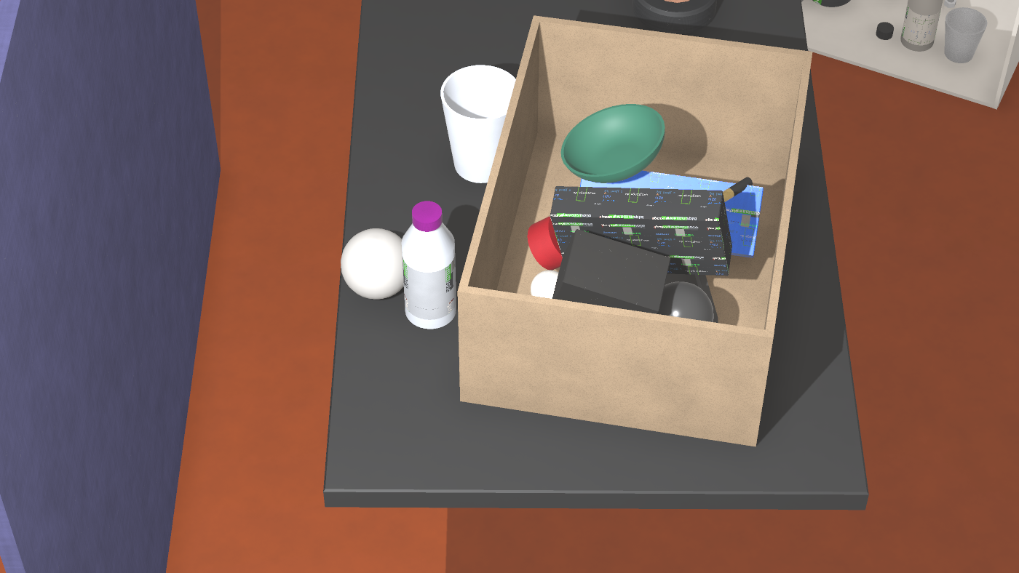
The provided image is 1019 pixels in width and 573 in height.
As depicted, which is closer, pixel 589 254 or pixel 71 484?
pixel 589 254

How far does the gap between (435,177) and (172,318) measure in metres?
0.840

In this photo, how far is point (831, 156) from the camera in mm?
3473

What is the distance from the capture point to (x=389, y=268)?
82.04 inches

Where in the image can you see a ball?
(373, 263)

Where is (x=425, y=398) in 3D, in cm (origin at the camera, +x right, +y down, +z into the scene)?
(-8.5, 11.3, 204.8)

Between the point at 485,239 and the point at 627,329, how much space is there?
0.181 metres

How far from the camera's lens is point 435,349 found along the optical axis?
2090 millimetres

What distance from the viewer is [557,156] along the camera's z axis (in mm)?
2270

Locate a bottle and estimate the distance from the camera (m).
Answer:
[429,268], 2.036 m

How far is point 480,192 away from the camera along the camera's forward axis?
88.09 inches

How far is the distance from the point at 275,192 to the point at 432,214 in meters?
1.441

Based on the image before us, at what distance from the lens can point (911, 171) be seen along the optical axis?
3.451 m

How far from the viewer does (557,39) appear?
2184 mm

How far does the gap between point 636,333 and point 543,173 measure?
0.388 m

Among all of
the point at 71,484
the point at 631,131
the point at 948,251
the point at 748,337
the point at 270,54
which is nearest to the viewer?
the point at 748,337

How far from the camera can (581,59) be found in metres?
2.199

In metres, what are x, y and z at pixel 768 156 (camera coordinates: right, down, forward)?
(0.289, -0.145, 2.255)

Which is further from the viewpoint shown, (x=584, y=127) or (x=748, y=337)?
(x=584, y=127)
